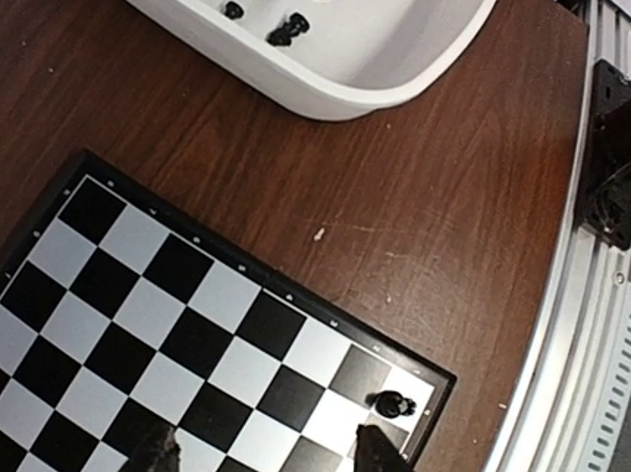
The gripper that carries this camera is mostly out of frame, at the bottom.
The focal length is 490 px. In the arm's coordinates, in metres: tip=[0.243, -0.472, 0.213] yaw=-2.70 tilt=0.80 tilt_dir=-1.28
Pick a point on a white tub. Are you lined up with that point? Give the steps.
White tub: pixel (394, 28)
Spot straight below the gripper: (218, 400)
Gap right in the image ≈ 0.134 m
Gap up in the image ≈ 0.281 m
Image right, in the arm's axes = (cos(yaw), sin(yaw)) = (cos(-2.70), sin(-2.70)) = (-0.904, -0.427)
Image up, in the arm's axes = (-sin(yaw), cos(yaw)) = (0.427, -0.904)
Move = gap right × image right + gap up × image up = 0.134 × (-0.904, -0.427) + 0.281 × (0.427, -0.904) = (-0.001, -0.311) m
New position = tip + move = (0.243, -0.472) + (-0.001, -0.311) = (0.242, -0.783) m
Distance to move = √((-0.001)² + (-0.311)²) = 0.311 m
Lined up (within 0.02 m)? 0.311 ≥ 0.02, so no
